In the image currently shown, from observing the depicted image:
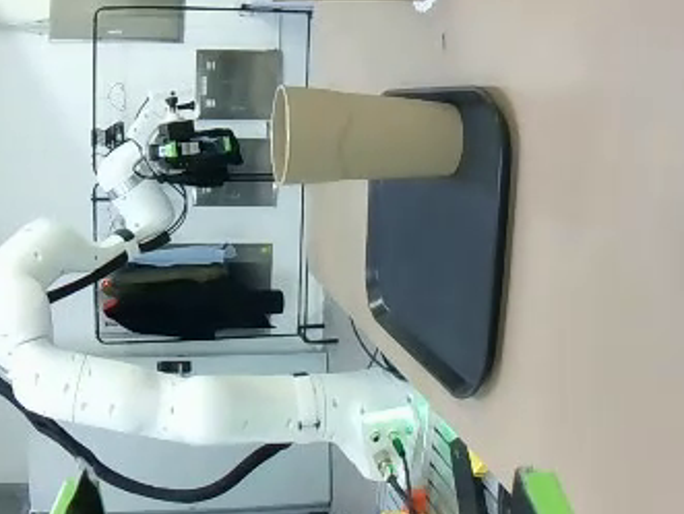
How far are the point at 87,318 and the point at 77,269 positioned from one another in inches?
123.83

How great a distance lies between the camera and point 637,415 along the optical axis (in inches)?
16.09

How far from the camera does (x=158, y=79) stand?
4173 mm

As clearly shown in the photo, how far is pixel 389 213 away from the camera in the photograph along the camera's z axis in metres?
0.85

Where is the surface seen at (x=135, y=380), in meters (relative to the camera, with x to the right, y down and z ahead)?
(-0.308, 0.185, 1.075)

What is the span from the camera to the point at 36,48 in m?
3.97

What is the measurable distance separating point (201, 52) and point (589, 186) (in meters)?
4.05

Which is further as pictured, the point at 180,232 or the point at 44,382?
the point at 180,232

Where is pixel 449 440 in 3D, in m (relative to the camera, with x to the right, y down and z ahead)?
(0.157, 0.264, 1.045)

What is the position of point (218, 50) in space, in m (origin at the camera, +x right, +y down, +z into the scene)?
(-0.719, -1.222, 4.238)

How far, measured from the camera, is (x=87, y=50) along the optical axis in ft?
13.30

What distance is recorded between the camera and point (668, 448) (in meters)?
0.38

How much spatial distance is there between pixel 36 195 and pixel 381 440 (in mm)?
3549

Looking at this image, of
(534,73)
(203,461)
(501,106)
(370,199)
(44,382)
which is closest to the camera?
(534,73)

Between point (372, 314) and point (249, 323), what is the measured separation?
11.515ft

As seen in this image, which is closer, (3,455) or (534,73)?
(534,73)

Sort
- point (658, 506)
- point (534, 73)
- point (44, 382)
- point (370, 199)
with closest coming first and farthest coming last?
point (658, 506)
point (534, 73)
point (370, 199)
point (44, 382)

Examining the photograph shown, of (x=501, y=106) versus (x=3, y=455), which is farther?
(x=3, y=455)

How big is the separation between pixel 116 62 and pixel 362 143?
3866mm

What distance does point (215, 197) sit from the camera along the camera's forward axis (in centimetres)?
433.5

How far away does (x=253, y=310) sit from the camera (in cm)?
430.1

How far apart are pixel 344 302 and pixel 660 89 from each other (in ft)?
2.36

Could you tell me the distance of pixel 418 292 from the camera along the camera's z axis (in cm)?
75.8
